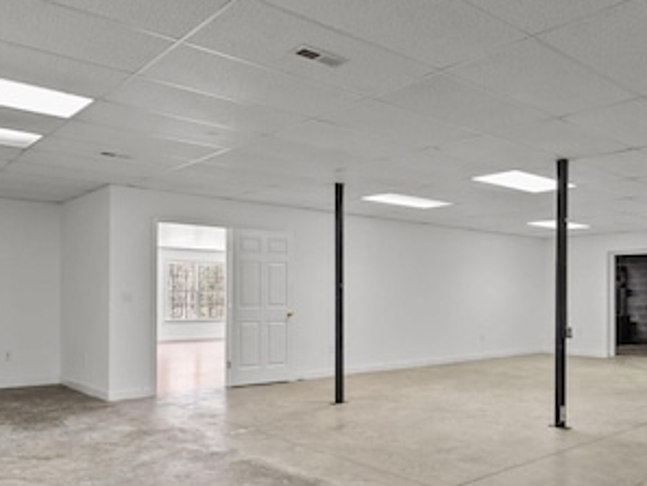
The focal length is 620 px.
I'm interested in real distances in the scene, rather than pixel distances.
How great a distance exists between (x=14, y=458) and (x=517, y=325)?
9816mm

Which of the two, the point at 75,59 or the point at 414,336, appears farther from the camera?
the point at 414,336

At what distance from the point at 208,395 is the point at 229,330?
99 centimetres

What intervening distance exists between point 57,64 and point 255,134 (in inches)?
67.4

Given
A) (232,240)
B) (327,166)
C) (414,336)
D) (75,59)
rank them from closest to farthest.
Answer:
(75,59) → (327,166) → (232,240) → (414,336)

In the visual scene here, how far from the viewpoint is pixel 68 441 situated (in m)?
5.64

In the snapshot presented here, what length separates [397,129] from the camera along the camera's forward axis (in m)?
4.84

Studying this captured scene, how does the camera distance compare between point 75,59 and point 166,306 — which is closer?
point 75,59

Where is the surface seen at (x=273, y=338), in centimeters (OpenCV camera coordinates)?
(-67, 140, 896)

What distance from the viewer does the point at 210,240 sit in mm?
15810

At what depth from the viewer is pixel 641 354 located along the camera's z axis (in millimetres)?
11879

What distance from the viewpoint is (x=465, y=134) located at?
4.90m

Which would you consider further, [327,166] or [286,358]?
[286,358]

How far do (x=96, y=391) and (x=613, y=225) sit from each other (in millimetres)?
8601

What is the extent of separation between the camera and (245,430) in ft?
19.4

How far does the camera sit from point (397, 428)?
584 cm

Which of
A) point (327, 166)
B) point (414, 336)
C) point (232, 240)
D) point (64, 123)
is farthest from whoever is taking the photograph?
point (414, 336)

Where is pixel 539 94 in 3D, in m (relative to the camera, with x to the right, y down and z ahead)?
(1.39, -0.94, 3.87)

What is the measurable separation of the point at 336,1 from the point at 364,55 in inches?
24.5

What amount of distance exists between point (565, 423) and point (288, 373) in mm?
4420

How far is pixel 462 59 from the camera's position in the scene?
339 centimetres

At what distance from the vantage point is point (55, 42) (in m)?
3.45

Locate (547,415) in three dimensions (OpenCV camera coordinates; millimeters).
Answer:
(2441, 1868, 6312)
